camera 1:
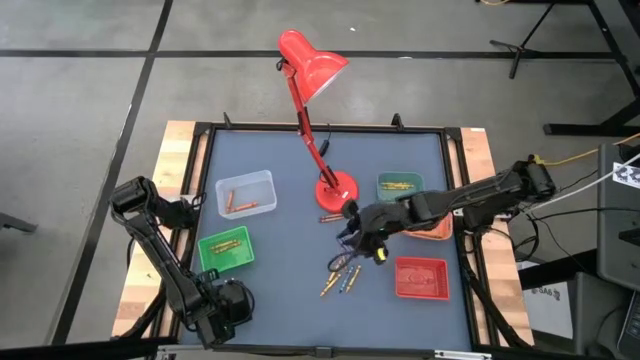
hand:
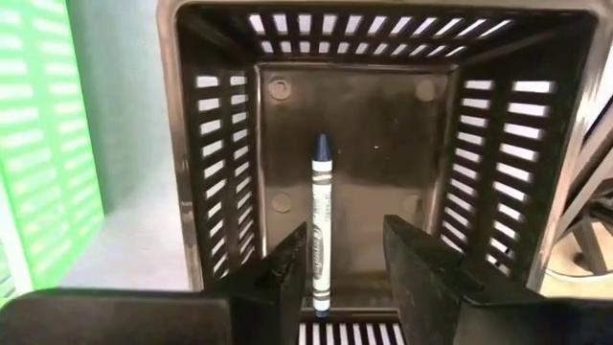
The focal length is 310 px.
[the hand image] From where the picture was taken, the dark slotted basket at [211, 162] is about 10.1 cm away.
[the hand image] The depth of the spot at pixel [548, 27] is 8.5 cm.
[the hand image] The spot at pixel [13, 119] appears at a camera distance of 9.2 cm.
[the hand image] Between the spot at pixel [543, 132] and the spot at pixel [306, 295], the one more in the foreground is the spot at pixel [543, 132].
